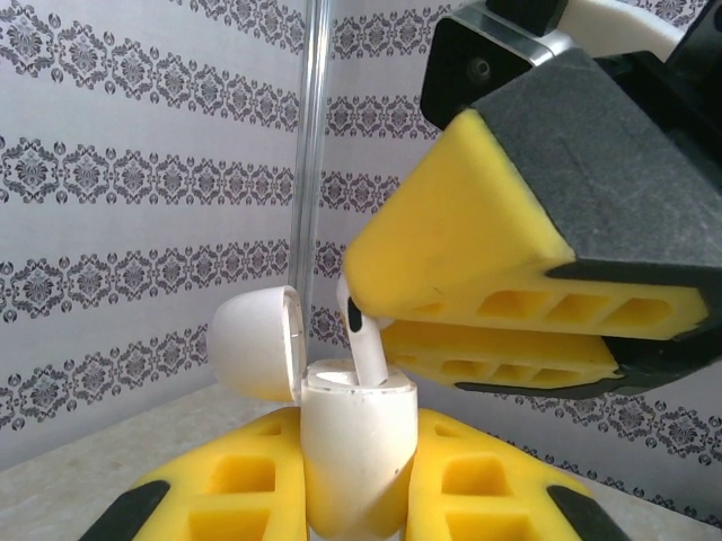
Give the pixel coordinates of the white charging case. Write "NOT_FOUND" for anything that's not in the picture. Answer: (352, 451)
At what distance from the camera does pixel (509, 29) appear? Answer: 13.6 cm
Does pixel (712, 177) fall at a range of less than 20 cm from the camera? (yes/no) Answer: yes
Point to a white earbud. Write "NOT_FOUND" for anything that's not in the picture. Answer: (367, 351)
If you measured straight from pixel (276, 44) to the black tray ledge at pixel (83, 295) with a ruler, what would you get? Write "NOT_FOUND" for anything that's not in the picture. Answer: NOT_FOUND
